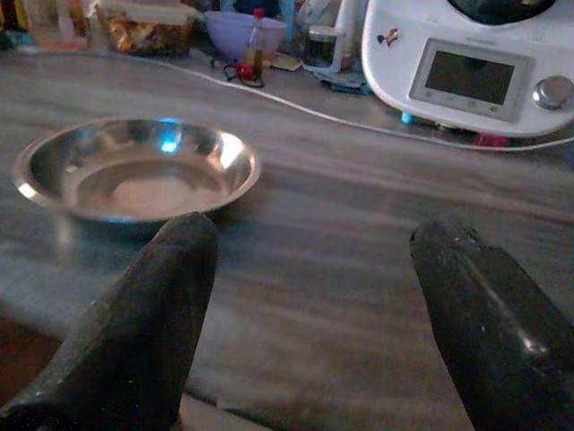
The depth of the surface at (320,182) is 29.0 centimeters.
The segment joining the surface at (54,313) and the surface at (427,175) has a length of 30.1 centimeters.
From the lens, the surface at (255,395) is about 13.9 centimeters away.
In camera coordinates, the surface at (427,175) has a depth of 33.5 centimeters.
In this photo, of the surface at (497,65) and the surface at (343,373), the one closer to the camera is the surface at (343,373).
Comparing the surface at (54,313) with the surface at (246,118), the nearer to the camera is the surface at (54,313).
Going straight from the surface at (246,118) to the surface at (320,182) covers 14.4 centimeters.
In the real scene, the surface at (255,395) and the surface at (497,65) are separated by 45.2 centimeters, point to point.
